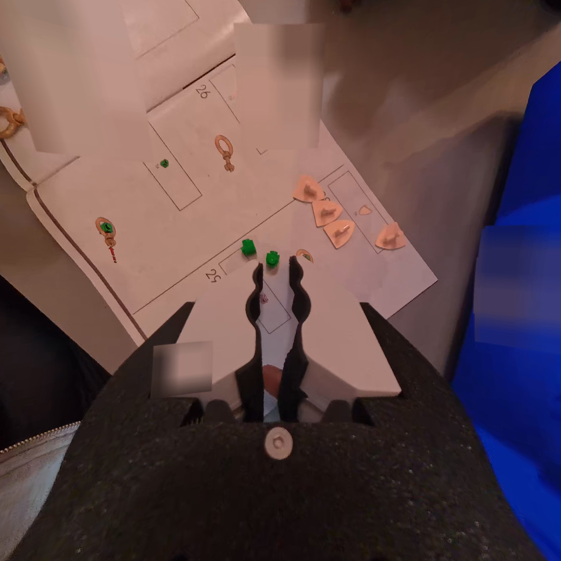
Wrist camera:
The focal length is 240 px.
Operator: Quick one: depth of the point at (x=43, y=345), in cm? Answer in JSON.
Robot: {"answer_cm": 23.1}
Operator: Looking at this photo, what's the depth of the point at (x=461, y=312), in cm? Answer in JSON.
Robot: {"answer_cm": 15.2}
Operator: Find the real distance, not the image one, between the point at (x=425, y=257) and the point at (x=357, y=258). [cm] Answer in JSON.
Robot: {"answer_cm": 4.5}
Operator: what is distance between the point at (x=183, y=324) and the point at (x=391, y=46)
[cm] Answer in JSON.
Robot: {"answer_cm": 21.7}
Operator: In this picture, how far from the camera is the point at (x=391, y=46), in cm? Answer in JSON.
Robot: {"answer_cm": 15.7}
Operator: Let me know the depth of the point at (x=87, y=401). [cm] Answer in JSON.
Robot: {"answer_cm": 23.5}
